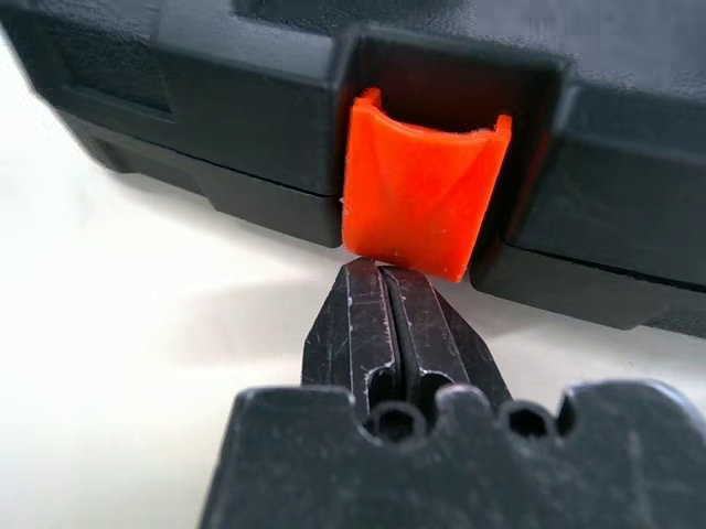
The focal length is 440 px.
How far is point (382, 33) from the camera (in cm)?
6.9
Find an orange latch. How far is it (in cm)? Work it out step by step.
Position in the image: (423, 183)
Endpoints: (344, 170), (490, 200)
Span in pixels = √((490 − 344)² + (200 − 170)²) = 149 px
Real span ≈ 2.7 cm
Depth = focal length × real span ÷ span in pixels = 440 × 2.7 ÷ 149 = 8.0 cm
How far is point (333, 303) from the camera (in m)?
0.08
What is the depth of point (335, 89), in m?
0.07
